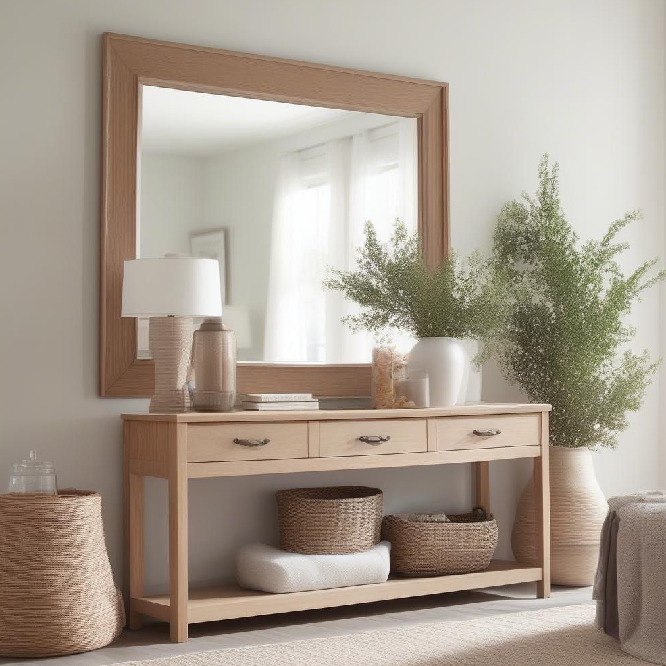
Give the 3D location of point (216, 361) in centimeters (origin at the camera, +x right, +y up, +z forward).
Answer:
(-35, -9, 303)

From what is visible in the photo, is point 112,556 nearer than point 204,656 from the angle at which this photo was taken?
No

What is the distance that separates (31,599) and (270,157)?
1657mm

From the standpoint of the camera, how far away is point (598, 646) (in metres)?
2.73

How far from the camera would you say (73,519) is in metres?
2.72

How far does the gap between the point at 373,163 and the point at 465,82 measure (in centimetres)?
59

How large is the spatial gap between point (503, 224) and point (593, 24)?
1085 mm

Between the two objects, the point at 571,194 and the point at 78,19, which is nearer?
the point at 78,19

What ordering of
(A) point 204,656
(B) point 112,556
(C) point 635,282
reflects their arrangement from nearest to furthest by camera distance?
(A) point 204,656 < (B) point 112,556 < (C) point 635,282

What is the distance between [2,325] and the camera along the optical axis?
117 inches

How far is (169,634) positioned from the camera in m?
2.93

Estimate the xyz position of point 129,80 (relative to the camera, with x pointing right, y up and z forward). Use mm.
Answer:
(-653, 809, 3195)

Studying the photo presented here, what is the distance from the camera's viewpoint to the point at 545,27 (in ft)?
13.7

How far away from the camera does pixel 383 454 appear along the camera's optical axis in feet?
10.4

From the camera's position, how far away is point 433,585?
328 centimetres

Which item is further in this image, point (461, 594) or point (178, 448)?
point (461, 594)

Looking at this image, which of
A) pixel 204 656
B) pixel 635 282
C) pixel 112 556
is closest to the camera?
pixel 204 656

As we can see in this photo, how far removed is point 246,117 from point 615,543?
72.3 inches

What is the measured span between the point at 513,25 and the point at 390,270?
132 cm

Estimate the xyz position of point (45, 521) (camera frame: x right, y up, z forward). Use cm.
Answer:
(-77, -51, 267)

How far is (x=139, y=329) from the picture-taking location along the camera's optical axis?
3.17 meters

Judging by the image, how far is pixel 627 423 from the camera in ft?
13.0

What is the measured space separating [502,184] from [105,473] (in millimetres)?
1951
